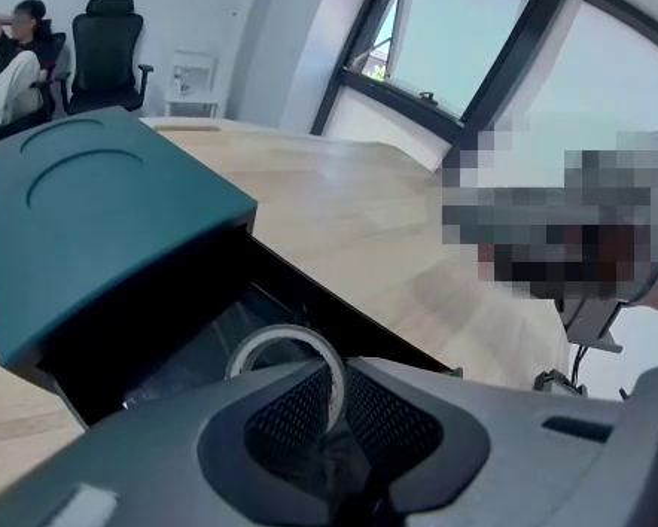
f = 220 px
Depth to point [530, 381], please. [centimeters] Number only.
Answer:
20.5
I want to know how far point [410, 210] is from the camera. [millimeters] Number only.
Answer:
391
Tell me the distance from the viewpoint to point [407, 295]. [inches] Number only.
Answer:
9.3
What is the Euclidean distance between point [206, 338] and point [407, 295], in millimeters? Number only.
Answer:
195
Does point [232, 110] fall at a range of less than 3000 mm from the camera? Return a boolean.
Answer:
true
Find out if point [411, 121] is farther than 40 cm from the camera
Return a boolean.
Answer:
true
